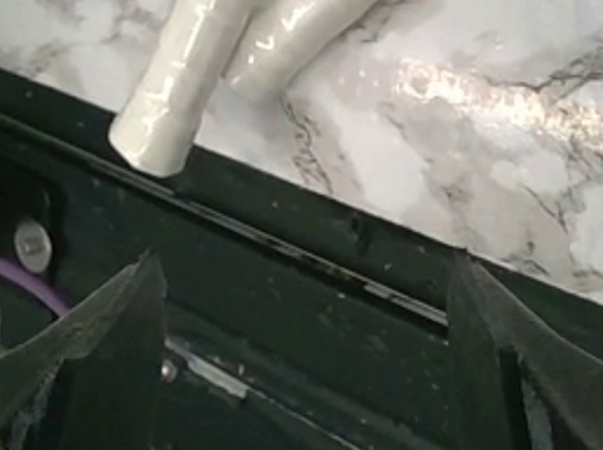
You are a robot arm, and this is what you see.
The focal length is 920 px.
the point at (224, 378)-the point at (17, 446) closer to camera: the point at (17, 446)
closer to viewer the point at (357, 423) vs the point at (571, 207): the point at (571, 207)
depth reading for the point at (261, 148): 14.6 in
depth at the point at (547, 43): 11.1 in
